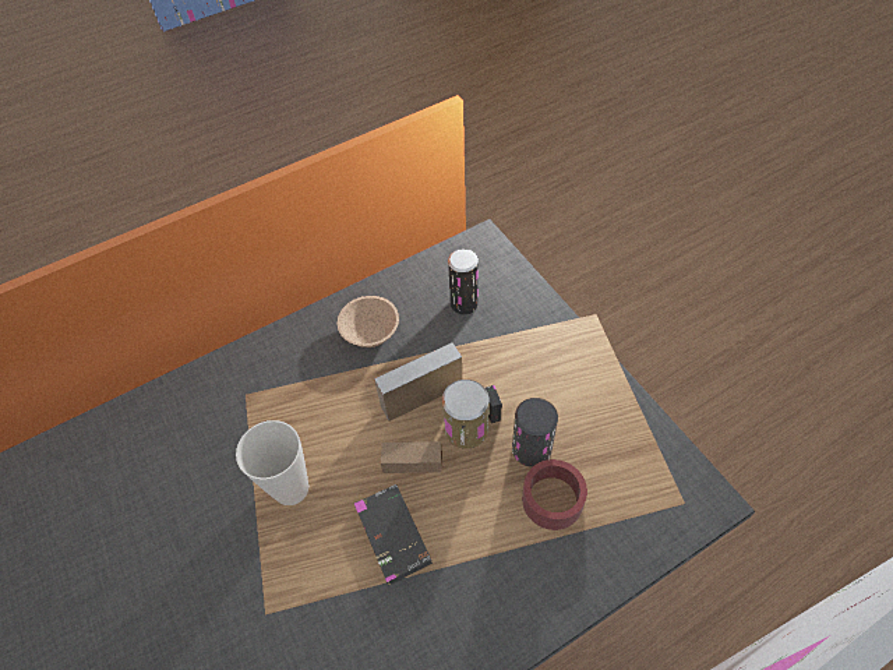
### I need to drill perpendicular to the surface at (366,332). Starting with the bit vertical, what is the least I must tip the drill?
1°.

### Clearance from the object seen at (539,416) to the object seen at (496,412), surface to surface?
4.0 cm.

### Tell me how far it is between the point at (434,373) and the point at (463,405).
9.3 cm.

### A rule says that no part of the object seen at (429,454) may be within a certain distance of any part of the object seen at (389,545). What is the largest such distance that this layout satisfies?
2.7 cm.

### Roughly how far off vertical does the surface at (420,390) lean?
0°.

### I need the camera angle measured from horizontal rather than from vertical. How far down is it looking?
55°.

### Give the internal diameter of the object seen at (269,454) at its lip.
8.9 cm.

